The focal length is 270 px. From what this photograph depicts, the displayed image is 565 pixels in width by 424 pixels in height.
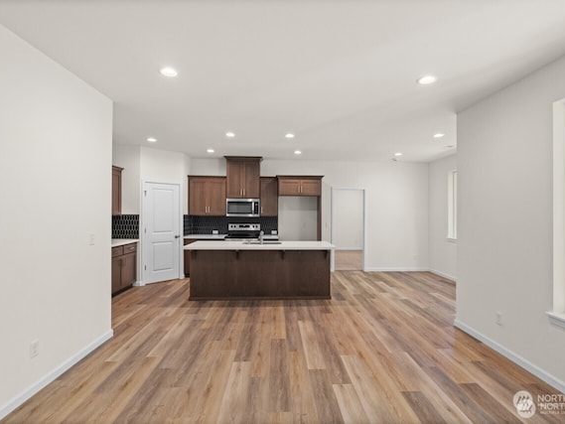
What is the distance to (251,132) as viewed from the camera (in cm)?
428

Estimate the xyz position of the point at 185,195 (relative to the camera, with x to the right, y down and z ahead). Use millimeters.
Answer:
(-2114, -370, 6077)

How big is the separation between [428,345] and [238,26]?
3.34 m

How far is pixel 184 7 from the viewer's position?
1656 mm

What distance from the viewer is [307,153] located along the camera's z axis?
5.76m

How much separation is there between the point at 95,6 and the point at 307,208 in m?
5.46

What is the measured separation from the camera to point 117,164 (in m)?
5.34

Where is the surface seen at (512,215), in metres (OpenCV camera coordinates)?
(2.18, 0.04, 2.50)

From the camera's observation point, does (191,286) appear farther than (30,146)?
Yes

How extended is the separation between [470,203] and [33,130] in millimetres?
4171

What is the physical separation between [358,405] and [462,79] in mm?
2843

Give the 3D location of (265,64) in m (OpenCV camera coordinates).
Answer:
(-0.13, -1.21, 2.25)

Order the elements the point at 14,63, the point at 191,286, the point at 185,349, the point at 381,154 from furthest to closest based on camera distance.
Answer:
the point at 381,154
the point at 191,286
the point at 185,349
the point at 14,63

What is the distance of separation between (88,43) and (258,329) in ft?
10.2

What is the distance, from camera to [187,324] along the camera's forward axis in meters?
3.45

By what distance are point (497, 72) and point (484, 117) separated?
2.15ft

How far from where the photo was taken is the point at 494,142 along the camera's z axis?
2712 millimetres

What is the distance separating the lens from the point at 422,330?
3192 mm

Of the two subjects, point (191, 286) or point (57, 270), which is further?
point (191, 286)

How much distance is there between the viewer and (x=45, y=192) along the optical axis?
224cm

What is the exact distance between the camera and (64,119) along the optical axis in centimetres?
243

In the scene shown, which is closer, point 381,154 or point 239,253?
point 239,253

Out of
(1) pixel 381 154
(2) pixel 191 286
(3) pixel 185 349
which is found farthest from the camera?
(1) pixel 381 154
